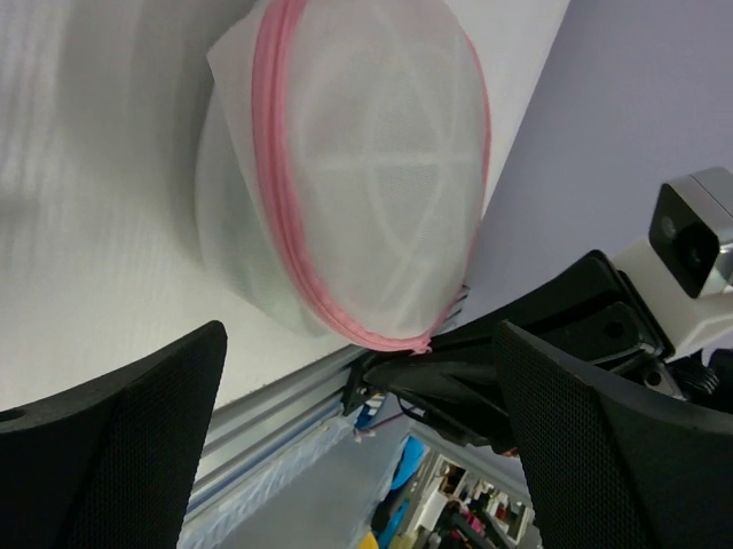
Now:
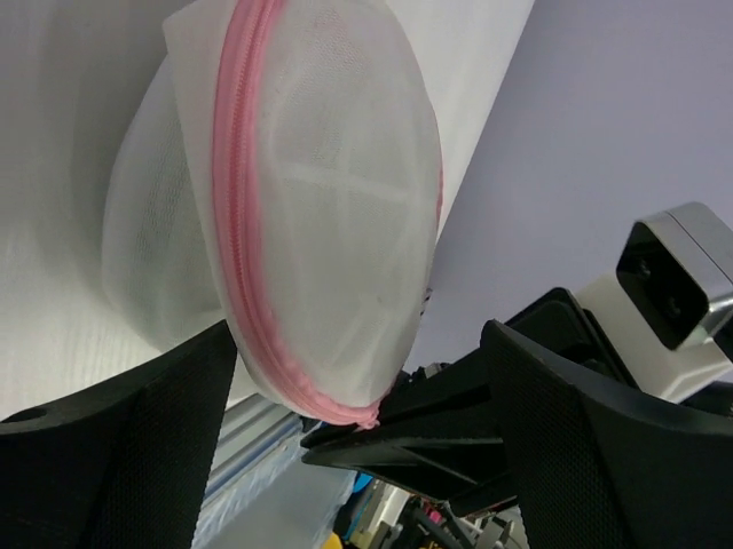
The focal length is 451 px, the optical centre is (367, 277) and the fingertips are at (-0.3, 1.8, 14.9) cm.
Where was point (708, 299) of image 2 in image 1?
[720, 242]
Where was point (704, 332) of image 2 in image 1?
[723, 279]
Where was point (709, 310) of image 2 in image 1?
[720, 252]
